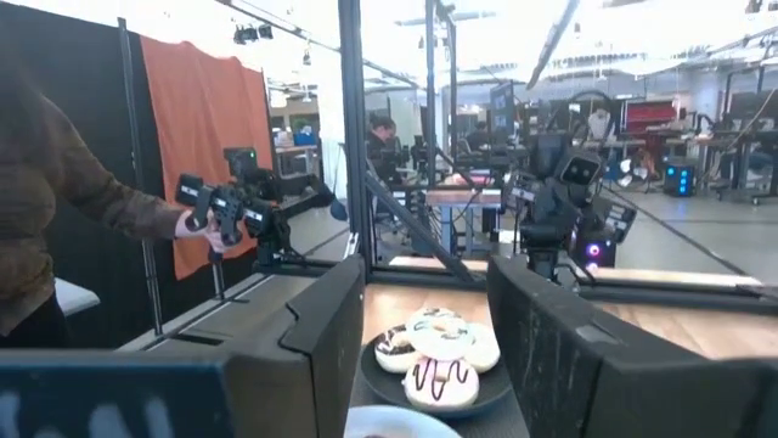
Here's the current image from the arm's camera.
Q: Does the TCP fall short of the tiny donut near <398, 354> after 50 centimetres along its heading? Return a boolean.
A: false
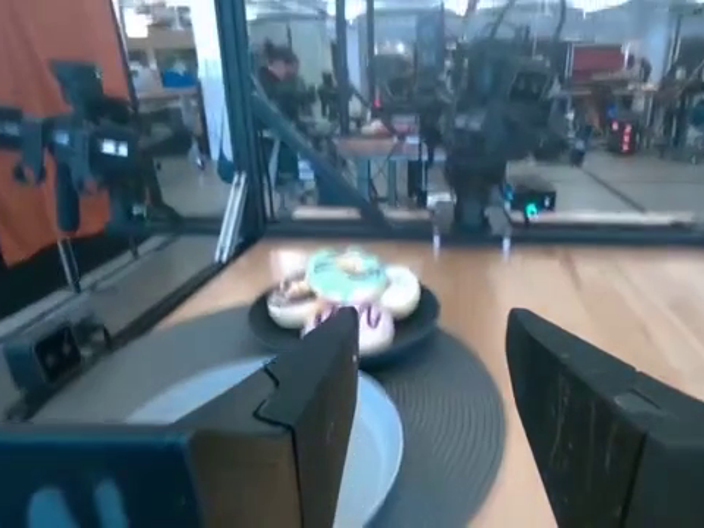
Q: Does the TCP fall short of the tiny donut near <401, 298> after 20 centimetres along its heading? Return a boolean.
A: true
